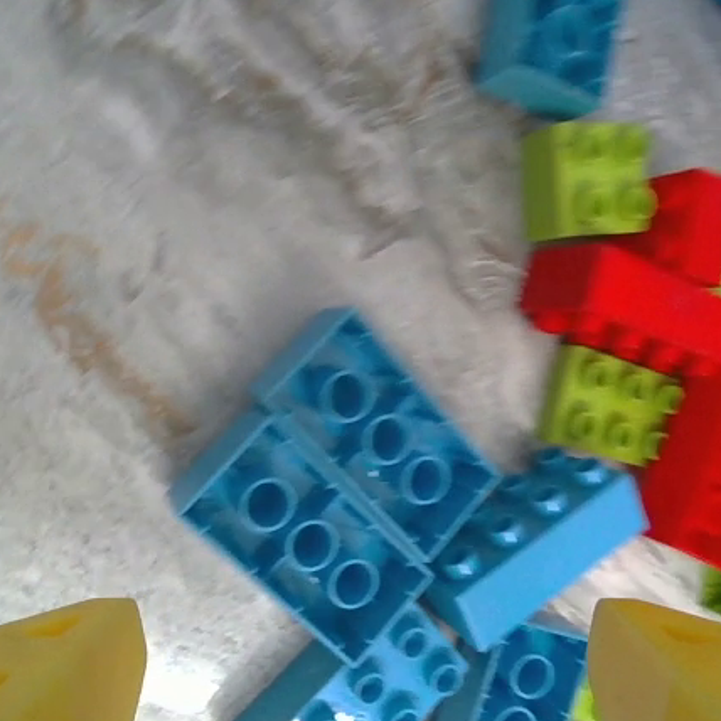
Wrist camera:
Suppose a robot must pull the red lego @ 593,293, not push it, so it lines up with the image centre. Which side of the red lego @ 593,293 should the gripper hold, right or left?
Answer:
left
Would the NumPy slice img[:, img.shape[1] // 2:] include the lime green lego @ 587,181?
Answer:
yes
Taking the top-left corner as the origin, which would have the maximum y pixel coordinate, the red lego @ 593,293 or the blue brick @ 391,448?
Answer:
the blue brick
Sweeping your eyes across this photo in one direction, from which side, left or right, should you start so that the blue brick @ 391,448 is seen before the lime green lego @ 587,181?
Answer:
left
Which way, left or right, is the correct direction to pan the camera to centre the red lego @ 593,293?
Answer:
right
